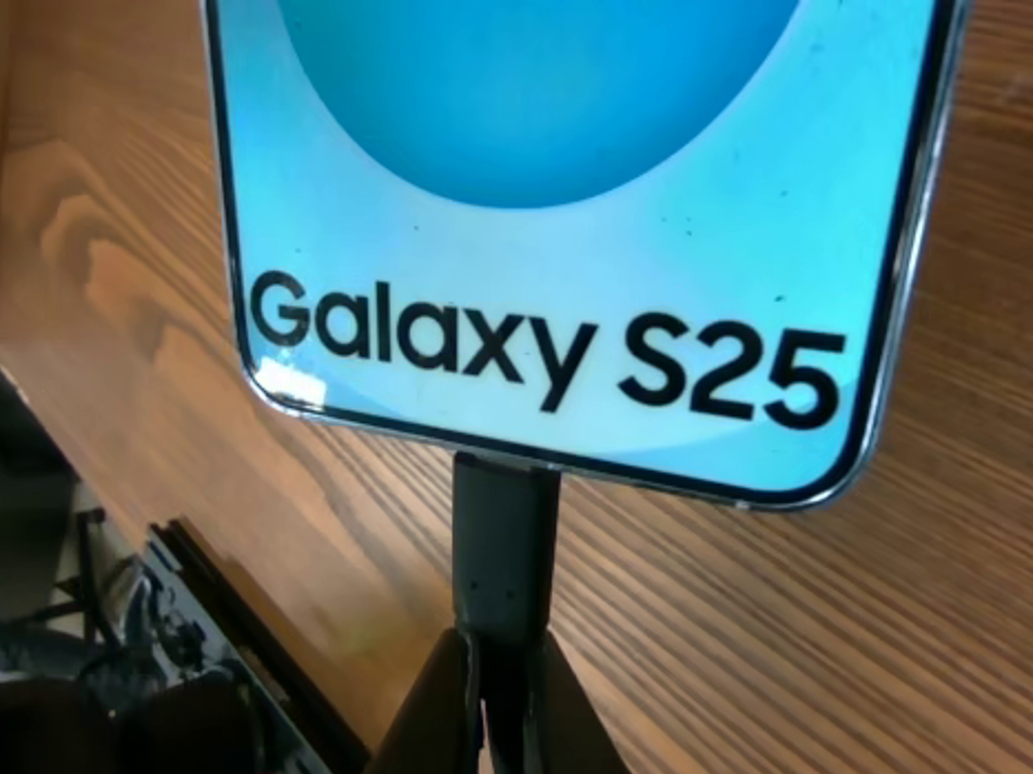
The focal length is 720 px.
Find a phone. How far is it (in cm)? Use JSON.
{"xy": [577, 198], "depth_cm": 6.4}
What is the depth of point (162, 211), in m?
0.470
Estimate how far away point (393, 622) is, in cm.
35.1
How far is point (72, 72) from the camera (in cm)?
54.5
